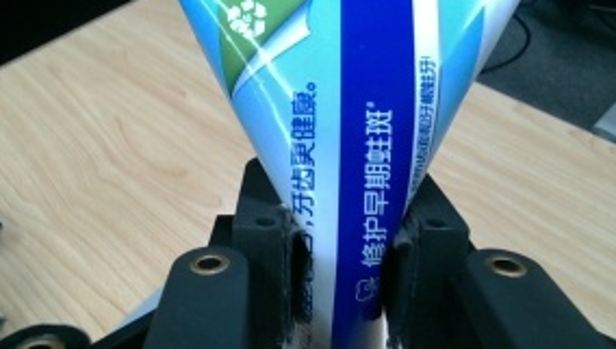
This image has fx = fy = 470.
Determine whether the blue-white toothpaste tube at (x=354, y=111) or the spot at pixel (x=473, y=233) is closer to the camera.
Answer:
the blue-white toothpaste tube at (x=354, y=111)
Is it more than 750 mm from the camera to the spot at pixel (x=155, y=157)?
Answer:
no
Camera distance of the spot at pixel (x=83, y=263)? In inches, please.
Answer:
12.0 in
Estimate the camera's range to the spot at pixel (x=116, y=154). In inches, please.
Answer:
14.3 in
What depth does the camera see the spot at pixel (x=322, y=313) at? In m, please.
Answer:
0.086 m
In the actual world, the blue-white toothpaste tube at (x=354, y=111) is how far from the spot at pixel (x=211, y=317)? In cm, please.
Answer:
3.8 cm
